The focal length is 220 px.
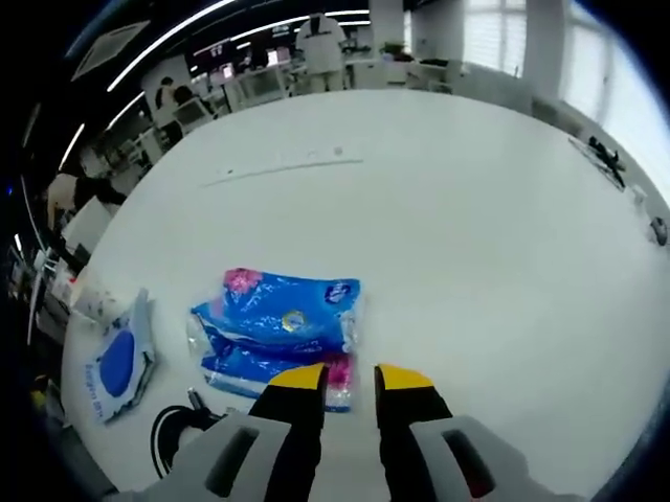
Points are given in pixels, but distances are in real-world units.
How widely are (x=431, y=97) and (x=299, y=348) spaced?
0.87m

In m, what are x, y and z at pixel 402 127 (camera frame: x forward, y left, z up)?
(0.405, -0.124, 0.290)

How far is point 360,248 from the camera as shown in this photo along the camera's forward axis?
220mm

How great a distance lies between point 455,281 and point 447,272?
0.49 inches

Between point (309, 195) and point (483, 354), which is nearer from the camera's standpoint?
point (483, 354)

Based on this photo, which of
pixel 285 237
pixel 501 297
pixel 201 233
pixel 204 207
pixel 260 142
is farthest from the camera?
pixel 260 142

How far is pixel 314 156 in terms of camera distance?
343 mm

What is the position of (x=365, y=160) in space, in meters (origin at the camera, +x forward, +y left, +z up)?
(0.321, -0.032, 0.157)

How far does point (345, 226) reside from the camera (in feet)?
0.78

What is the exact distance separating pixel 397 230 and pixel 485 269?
0.335 feet

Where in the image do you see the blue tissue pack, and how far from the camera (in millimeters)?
[281, 333], 151 millimeters

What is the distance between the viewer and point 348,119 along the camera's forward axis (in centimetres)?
45.0

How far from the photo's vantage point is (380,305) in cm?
18.3

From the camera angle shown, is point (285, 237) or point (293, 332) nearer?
point (293, 332)

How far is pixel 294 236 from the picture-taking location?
238 millimetres

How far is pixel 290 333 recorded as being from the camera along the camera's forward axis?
0.491ft

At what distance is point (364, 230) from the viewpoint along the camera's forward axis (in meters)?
0.23

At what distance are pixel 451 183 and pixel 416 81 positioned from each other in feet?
10.84
